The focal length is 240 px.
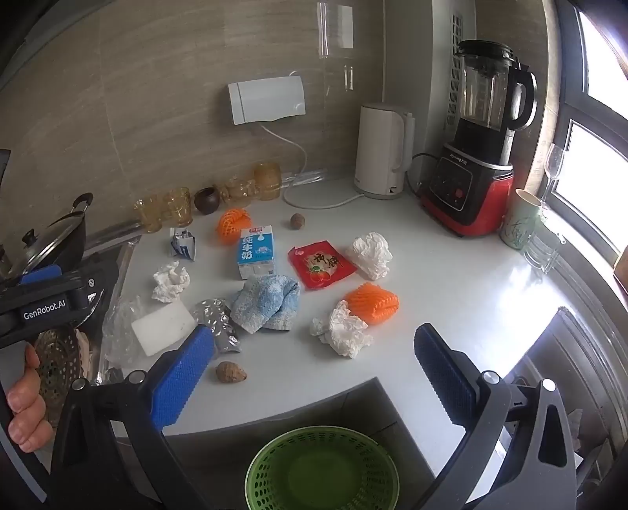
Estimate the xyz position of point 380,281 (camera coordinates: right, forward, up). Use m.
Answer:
(0.117, 0.410, -0.040)

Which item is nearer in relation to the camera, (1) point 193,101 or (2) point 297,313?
(2) point 297,313

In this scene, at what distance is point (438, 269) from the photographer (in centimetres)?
42.7

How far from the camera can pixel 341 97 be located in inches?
22.96

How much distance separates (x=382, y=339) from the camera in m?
0.33

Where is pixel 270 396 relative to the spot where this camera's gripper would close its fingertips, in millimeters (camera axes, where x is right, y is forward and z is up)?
(-55, 139, -138)

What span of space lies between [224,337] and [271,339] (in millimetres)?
68

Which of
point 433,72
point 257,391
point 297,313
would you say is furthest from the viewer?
point 433,72

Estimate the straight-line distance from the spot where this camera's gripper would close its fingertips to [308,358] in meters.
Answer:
0.21

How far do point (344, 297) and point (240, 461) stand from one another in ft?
1.29

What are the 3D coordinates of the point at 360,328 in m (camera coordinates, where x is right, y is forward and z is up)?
(0.063, 0.305, -0.092)

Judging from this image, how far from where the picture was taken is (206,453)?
286 millimetres

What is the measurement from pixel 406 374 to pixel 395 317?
0.318 ft

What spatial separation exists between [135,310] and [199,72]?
1.797 ft

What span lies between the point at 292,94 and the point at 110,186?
21.80 inches

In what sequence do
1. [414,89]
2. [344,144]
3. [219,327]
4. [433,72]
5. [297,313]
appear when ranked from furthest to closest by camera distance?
[344,144]
[414,89]
[433,72]
[297,313]
[219,327]

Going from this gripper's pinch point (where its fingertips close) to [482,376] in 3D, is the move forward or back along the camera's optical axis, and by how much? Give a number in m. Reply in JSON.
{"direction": "back", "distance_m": 0.070}

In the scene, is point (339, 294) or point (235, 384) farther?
point (339, 294)

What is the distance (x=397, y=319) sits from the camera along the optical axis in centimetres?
35.0

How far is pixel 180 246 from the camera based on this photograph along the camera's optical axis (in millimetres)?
461

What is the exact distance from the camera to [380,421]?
32.4 cm

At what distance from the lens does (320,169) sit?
713 millimetres

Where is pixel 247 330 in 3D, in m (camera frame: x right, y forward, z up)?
(-0.099, 0.344, -0.109)

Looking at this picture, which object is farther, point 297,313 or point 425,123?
point 425,123

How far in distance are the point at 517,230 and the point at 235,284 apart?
25.45 inches

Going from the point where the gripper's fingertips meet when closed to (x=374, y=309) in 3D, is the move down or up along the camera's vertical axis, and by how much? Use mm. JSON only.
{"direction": "down", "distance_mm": 32}

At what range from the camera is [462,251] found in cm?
46.4
